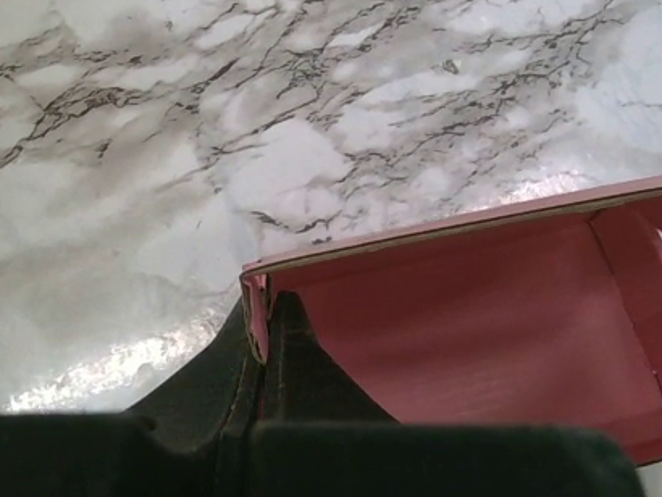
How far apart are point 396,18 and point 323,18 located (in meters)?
0.03

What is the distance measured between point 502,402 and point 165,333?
4.43 inches

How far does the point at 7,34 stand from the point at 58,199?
6.8 cm

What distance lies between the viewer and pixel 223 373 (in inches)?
3.71

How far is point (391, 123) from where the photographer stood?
233 millimetres

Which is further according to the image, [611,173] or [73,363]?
[611,173]

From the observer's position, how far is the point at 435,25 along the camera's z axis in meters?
0.24

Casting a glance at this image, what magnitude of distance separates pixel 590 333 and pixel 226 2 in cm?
17.6

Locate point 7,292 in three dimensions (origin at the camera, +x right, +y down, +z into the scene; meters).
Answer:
(-0.110, 0.015, 0.209)

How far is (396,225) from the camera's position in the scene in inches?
8.87

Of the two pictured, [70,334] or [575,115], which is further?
[575,115]

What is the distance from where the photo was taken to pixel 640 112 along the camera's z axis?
0.24 meters

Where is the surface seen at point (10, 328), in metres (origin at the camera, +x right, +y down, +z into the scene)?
(-0.108, 0.027, 0.207)

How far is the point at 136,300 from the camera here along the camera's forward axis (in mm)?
212

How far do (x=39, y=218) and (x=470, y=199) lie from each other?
0.15 m

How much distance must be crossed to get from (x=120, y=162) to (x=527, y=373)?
156 millimetres

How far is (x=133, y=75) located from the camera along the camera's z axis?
22.8 centimetres

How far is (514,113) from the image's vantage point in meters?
0.24

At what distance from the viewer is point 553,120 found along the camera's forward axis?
239mm

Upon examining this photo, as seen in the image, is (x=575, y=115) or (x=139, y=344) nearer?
(x=139, y=344)

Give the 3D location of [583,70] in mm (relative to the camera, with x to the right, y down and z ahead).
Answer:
(97, -68, 244)
